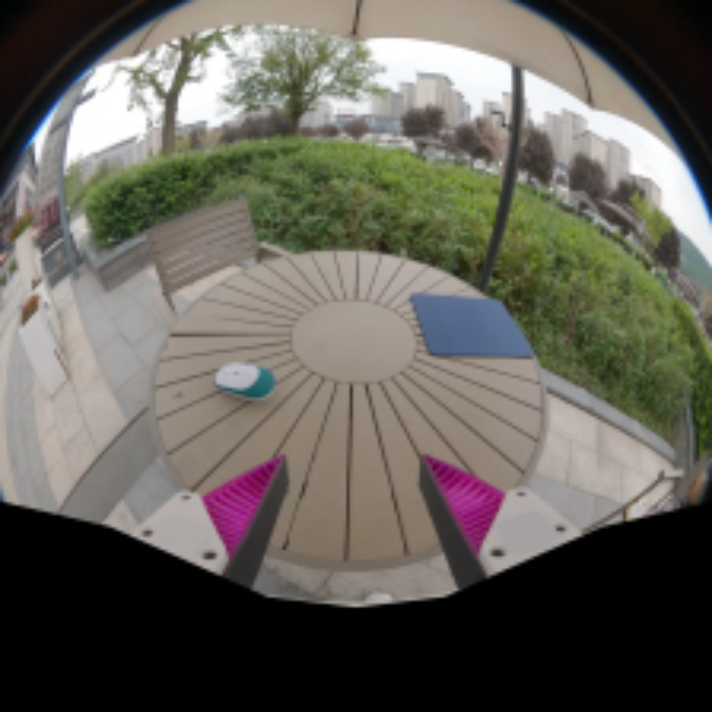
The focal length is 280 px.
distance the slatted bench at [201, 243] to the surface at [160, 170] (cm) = 245.1
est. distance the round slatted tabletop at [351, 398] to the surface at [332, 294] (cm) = 28.6
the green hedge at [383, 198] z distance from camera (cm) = 180.4
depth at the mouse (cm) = 38.5
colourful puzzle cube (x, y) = no colourful puzzle cube visible
